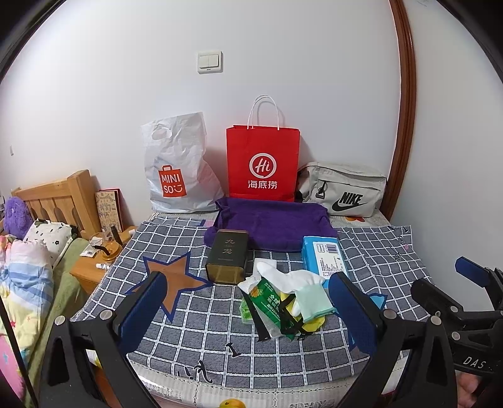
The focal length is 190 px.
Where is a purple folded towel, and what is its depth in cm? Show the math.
Pixel: (273, 224)
Edge pixels: (214, 222), (336, 230)
Apparent span = sqrt((336 - 214)^2 + (230 - 222)^2) = 122 px
True span ≈ 35.8 cm
Distance = focal length * true span / apparent span = 190 * 35.8 / 122 = 55.8 cm
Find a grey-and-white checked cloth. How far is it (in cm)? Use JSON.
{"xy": [194, 326], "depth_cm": 31.0}
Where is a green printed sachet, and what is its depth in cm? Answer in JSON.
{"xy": [266, 303], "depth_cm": 30.6}
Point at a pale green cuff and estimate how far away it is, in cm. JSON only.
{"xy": [314, 302], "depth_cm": 29.7}
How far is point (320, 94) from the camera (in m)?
0.570
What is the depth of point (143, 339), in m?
0.266
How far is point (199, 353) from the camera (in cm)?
26.5
